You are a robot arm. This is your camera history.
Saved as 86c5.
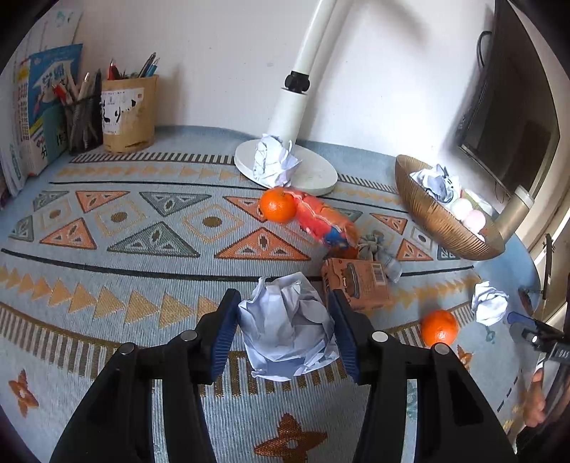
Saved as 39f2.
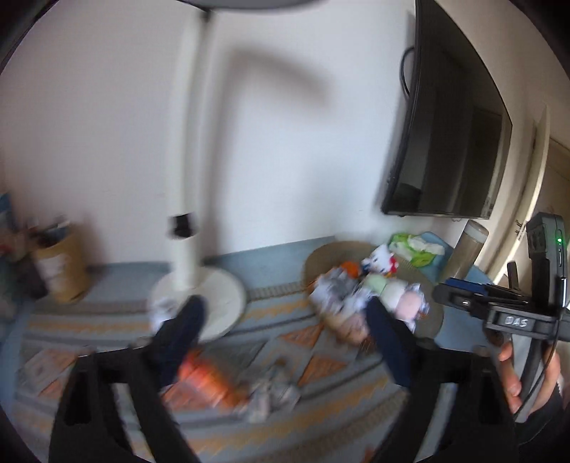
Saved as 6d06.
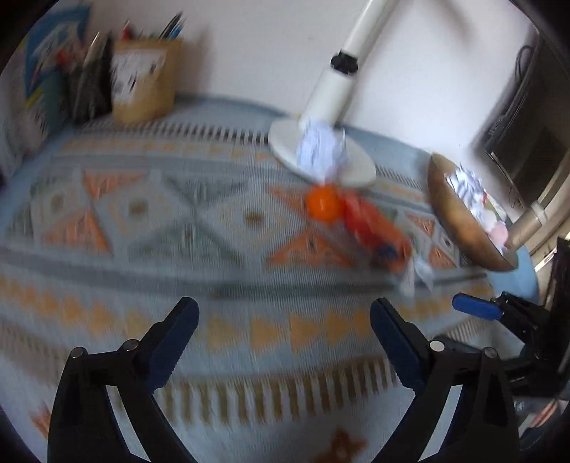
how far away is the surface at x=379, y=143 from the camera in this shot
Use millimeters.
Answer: 370
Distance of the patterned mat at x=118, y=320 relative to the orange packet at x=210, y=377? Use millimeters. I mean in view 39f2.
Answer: 193
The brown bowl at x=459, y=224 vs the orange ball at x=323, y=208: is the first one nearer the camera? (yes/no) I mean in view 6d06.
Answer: no
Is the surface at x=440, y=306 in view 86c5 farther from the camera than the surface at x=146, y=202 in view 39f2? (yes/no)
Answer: no
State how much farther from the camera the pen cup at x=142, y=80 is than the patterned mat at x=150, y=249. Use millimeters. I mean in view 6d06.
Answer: 27
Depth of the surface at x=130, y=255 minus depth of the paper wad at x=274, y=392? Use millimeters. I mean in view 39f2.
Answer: 116
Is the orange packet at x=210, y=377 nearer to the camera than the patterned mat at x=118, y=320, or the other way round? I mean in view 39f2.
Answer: orange packet
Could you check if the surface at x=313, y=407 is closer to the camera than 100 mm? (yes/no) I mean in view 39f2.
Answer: no
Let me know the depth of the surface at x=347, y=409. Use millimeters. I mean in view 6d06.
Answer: 111
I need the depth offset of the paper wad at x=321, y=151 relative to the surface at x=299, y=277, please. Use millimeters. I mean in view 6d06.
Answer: 38
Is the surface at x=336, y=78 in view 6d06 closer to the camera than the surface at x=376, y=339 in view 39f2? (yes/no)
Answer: no
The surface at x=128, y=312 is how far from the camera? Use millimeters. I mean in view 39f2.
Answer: 275
